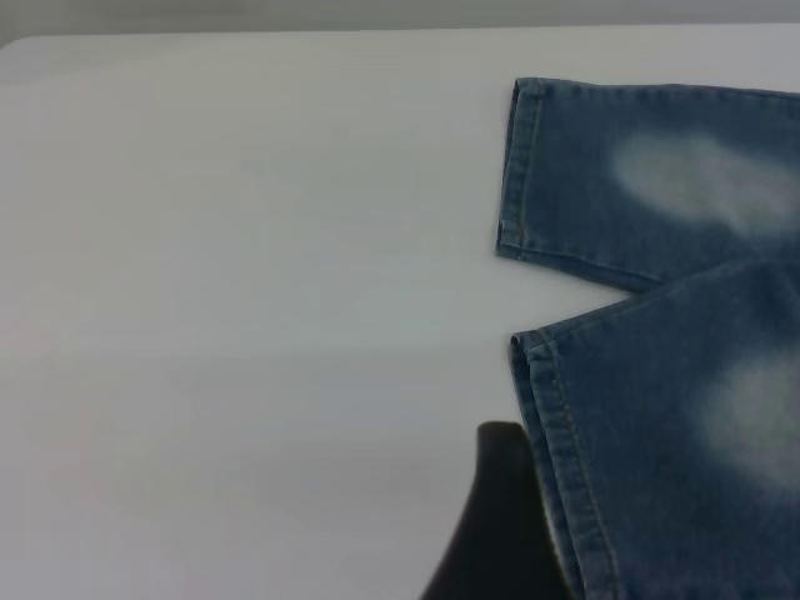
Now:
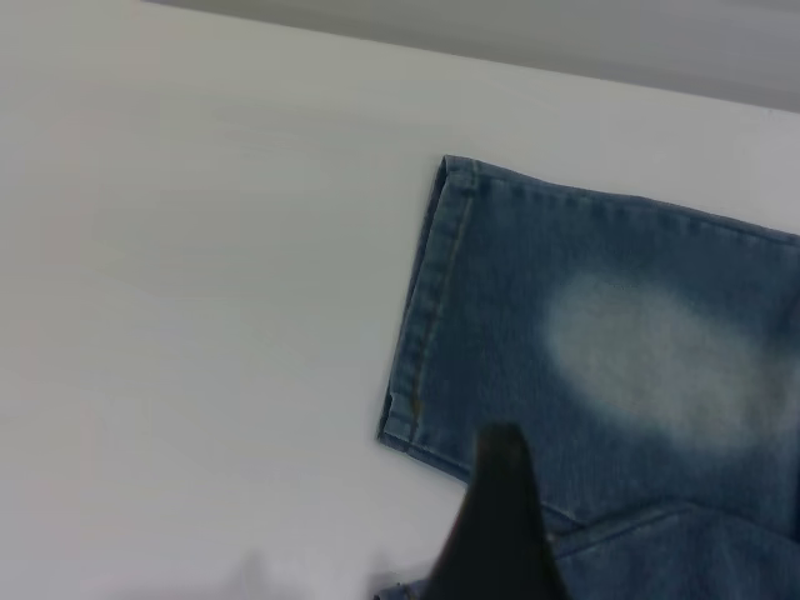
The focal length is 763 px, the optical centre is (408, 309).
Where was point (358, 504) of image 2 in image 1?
[488, 285]
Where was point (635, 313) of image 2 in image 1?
[685, 153]
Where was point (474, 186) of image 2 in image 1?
[541, 92]
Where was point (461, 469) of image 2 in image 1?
[562, 256]
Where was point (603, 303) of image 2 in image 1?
[657, 150]
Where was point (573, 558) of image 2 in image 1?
[661, 297]
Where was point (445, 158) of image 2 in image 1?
[517, 80]
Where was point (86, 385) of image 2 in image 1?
[288, 233]
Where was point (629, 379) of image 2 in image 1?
[687, 193]
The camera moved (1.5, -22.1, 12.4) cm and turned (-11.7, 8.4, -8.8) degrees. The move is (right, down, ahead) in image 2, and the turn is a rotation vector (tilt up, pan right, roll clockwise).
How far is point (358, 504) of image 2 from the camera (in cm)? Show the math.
Match in image 1: (488, 285)
Lens distortion: small
Corrected for the turn = (488, 285) rotated by (11.7, -8.4, 8.8) degrees = (391, 131)
Parallax in y = 131 - 504 = -373 px
Pixels from centre = 131 - 309 = -178 px
Depth = (focal length * move down - pixels from centre * move ahead) / parallax = (763 * (-22.1) - (-178) * 12.4) / (-373) = (-16862.3 - (-2207.2)) / (-373) = -14655.1 / (-373) = 39.3 cm
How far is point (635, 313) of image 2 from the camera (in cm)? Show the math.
Match in image 1: (685, 153)
Lens distortion: small
Corrected for the turn = (685, 153) rotated by (11.7, -8.4, 8.8) degrees = (609, 30)
Parallax in y = 30 - 313 = -283 px
Pixels from centre = 30 - 309 = -279 px
Depth = (focal length * move down - pixels from centre * move ahead) / parallax = (763 * (-22.1) - (-279) * 12.4) / (-283) = (-16862.3 - (-3459.6)) / (-283) = -13402.7 / (-283) = 47.4 cm
